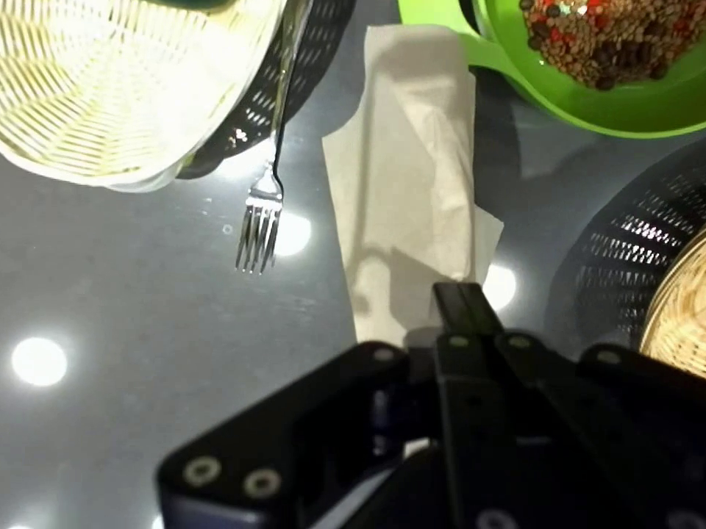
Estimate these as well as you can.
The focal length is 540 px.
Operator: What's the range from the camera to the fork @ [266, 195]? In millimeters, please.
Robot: 385 mm
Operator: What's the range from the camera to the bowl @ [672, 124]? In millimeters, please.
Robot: 301 mm
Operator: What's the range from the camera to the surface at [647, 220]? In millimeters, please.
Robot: 387 mm
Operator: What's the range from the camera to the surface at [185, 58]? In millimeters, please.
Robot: 306 mm
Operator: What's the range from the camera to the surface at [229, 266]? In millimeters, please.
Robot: 401 mm
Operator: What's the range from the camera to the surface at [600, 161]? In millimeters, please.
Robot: 376 mm
